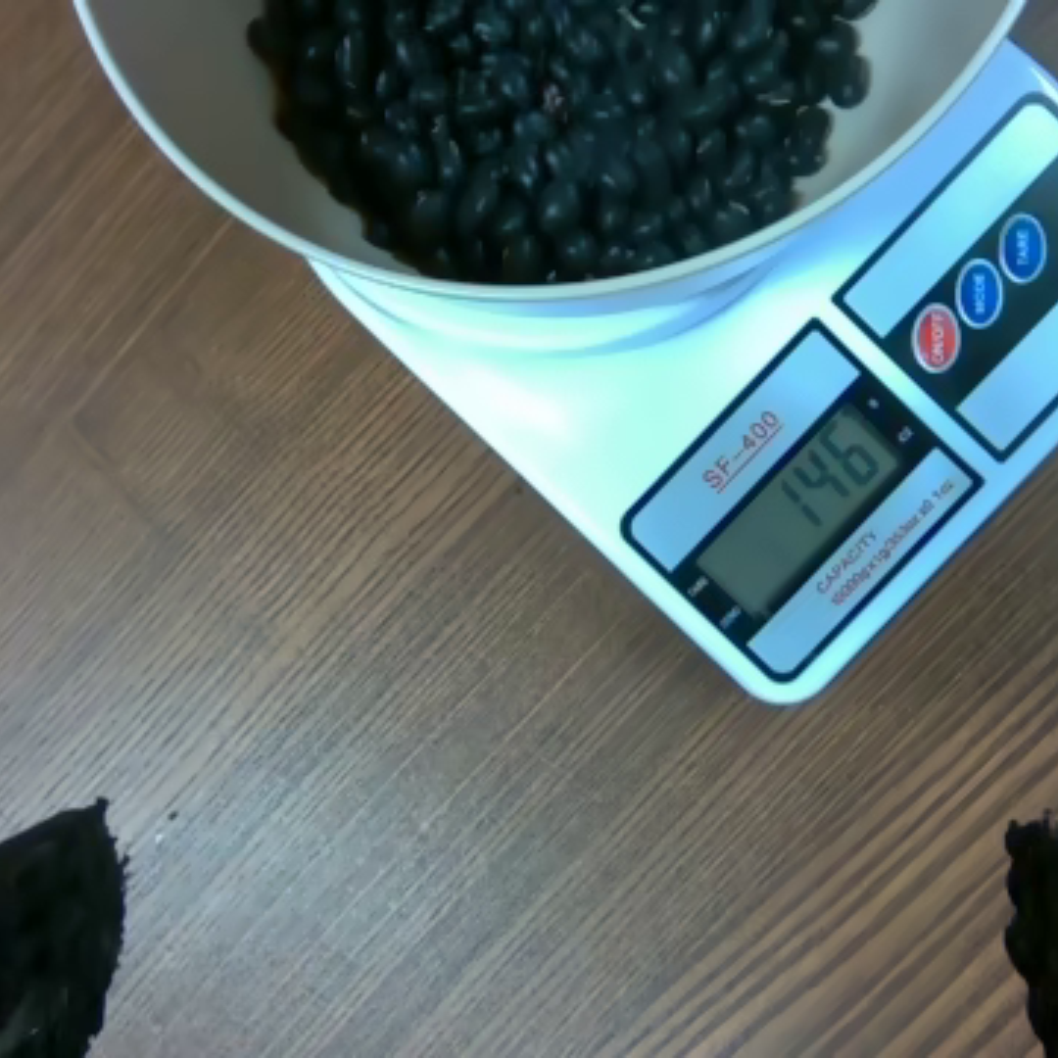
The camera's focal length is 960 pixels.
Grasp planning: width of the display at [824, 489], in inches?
~0.9 inches
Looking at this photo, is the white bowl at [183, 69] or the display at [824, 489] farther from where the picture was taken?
the display
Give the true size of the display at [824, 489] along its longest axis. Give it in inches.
~2.0 inches
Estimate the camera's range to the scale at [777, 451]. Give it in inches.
~8.8 inches
